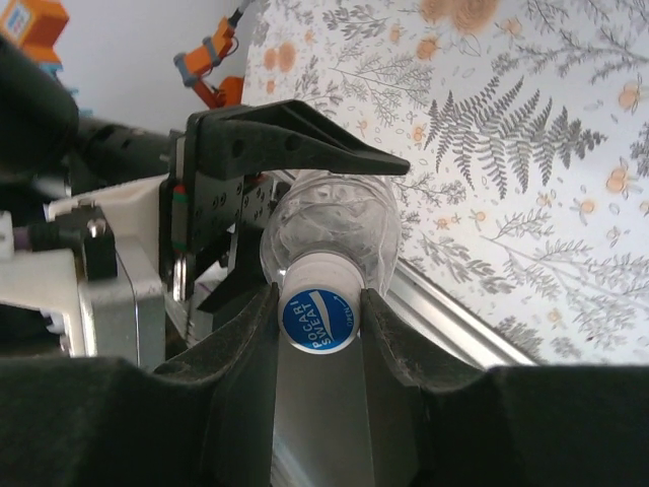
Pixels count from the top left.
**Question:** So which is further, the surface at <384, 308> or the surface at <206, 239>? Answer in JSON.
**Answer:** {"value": "surface at <206, 239>"}

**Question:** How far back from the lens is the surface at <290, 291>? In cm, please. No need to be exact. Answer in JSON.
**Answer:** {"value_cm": 13}

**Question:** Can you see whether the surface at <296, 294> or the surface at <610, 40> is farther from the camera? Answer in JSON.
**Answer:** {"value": "surface at <610, 40>"}

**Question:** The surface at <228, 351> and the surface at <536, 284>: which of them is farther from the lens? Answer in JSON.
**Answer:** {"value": "surface at <536, 284>"}

